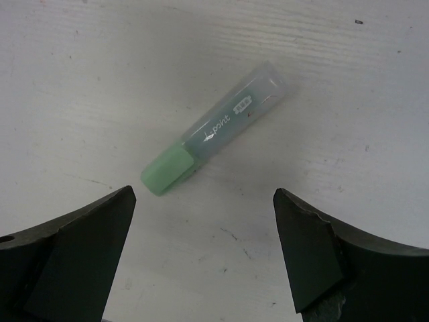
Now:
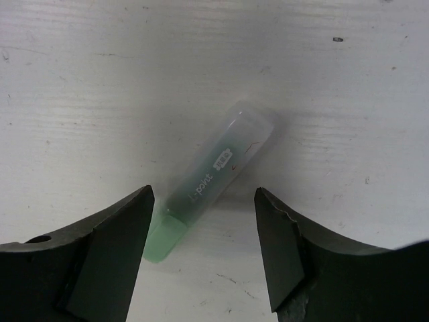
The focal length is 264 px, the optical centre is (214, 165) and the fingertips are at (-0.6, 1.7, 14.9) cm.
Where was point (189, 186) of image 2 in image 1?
[206, 125]
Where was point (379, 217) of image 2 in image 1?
[374, 185]
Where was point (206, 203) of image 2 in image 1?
[220, 145]
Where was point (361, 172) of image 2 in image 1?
[363, 139]
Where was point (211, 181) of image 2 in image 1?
[228, 123]
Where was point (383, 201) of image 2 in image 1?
[379, 170]
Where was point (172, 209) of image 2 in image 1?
[186, 143]
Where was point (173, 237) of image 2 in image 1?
[179, 169]
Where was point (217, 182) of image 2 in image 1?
[233, 126]
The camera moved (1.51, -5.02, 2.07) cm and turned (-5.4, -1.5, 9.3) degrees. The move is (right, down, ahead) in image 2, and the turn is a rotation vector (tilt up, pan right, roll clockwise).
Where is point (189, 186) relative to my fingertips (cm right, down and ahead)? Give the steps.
Match in image 1: (206, 125)
Lens distortion: small
Corrected for the turn = (206, 125) rotated by (5.4, 1.5, -9.3) degrees = (204, 101)
Parallax in y = 101 - 186 = -85 px
Pixels from centre = 101 - 165 = -64 px
Depth = (focal length · move down - pixels from centre · move ahead) / parallax = (264 · (-5.02) - (-64) · 2.07) / (-85) = (-1325.28 - (-132.48)) / (-85) = -1192.8 / (-85) = 14.0 cm
Right of the camera = (x - centre x) · depth / focal length = (189 - 214) · 14.0 / 264 = -1.3 cm
Down from the camera = (y - centre y) · depth / focal length = (186 - 165) · 14.0 / 264 = 1.1 cm
Offset = (right, down, depth) - fingertips = (-1.3, 1.1, 14.0) - (-0.6, 1.7, 14.9) = (-0.7, -0.6, -0.9) cm
If I closed now, would that point be between the fingertips? yes
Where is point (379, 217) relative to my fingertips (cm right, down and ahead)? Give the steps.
Match in image 1: (374, 185)
Lens distortion: small
Corrected for the turn = (374, 185) rotated by (5.4, 1.5, -9.3) degrees = (383, 133)
Parallax in y = 133 - 217 = -84 px
Pixels from centre = 133 - 165 = -32 px
Depth = (focal length · move down - pixels from centre · move ahead) / parallax = (264 · (-5.02) - (-32) · 2.07) / (-84) = (-1325.28 - (-66.24)) / (-84) = -1259.04 / (-84) = 15.0 cm
Right of the camera = (x - centre x) · depth / focal length = (379 - 214) · 15.0 / 264 = 9.4 cm
Down from the camera = (y - centre y) · depth / focal length = (217 - 165) · 15.0 / 264 = 3.0 cm
Offset = (right, down, depth) - fingertips = (9.4, 3.0, 15.0) - (-0.6, 1.7, 14.9) = (10.0, 1.3, 0.1) cm
If I closed now, would that point be between the fingertips? no
